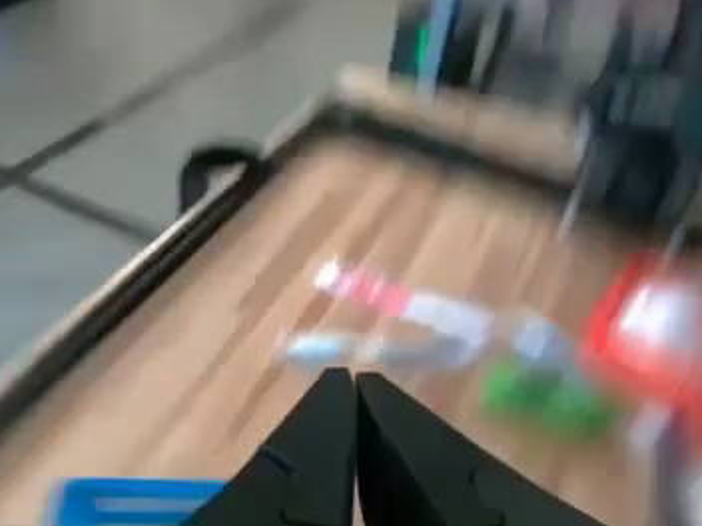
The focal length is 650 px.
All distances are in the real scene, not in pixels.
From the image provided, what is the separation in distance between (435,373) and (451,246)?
185 mm

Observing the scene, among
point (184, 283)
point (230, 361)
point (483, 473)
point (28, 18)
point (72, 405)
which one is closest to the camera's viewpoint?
point (483, 473)

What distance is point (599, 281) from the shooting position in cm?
67.9

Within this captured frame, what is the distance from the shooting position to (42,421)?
0.438 metres

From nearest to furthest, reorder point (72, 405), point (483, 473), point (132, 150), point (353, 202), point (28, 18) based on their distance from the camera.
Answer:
1. point (483, 473)
2. point (72, 405)
3. point (353, 202)
4. point (132, 150)
5. point (28, 18)

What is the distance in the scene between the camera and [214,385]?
0.492 m

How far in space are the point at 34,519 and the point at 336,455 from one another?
0.396 m

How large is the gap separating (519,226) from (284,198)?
0.262 meters

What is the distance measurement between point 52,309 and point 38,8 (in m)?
2.244

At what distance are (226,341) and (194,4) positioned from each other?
341.0 centimetres

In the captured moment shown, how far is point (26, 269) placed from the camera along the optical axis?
172.8 centimetres

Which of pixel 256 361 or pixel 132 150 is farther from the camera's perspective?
pixel 132 150

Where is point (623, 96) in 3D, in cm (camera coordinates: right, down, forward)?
(20.4, -12.5, 51.5)

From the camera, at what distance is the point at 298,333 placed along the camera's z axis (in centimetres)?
55.1

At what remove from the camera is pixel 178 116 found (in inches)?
99.62

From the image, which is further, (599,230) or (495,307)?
(599,230)

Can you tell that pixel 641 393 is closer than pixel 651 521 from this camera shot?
No

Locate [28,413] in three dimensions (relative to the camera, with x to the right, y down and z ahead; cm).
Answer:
(-23.3, 10.9, 44.2)

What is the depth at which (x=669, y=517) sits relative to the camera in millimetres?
469

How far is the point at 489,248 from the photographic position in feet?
2.278

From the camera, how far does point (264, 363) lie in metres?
0.518

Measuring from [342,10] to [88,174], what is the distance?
211.0cm

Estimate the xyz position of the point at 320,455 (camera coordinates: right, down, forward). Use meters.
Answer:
(-0.004, 0.022, 0.072)
